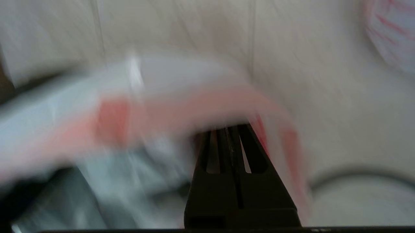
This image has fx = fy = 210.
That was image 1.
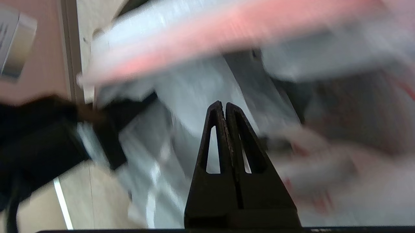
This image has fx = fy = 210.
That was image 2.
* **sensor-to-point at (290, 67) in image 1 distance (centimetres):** 32.3
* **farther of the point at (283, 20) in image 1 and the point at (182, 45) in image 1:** point at (182, 45) in image 1
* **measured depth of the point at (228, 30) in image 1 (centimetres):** 32.8
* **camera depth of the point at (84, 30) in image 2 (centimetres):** 53.0
